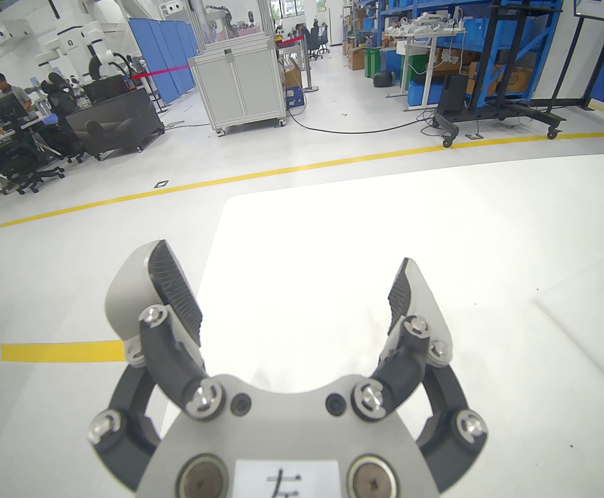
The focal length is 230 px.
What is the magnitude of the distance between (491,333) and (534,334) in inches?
1.65

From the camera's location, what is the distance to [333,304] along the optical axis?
268mm

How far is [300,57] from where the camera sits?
4376 mm

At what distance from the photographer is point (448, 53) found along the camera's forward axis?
220.9 centimetres

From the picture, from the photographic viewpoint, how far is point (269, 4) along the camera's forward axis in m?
2.059

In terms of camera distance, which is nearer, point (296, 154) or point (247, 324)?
point (247, 324)

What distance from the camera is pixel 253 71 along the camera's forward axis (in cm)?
242.3

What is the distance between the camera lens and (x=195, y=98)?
4975 millimetres

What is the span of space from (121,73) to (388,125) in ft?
11.698

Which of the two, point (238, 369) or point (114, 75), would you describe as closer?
point (238, 369)

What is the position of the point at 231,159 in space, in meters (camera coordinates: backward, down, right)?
(-2.283, -0.915, -0.629)

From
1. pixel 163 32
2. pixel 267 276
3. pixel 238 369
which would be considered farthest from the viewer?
pixel 163 32

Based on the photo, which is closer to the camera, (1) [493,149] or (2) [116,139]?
(1) [493,149]

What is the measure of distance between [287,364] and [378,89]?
4.270 m

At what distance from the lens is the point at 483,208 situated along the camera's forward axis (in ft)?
1.092

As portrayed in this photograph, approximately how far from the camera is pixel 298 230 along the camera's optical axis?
364 mm

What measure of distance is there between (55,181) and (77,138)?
752 millimetres

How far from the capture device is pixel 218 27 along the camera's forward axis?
2.252 metres

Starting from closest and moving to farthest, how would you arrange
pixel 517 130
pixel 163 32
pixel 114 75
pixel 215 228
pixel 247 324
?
pixel 247 324
pixel 215 228
pixel 517 130
pixel 114 75
pixel 163 32

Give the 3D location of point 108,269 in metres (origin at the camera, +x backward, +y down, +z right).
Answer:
(-1.407, 0.131, -1.196)

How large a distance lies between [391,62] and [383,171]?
10.278ft

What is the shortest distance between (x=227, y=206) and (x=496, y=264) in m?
0.424

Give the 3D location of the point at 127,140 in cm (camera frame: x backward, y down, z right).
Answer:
(-283.6, -142.1, -218.0)
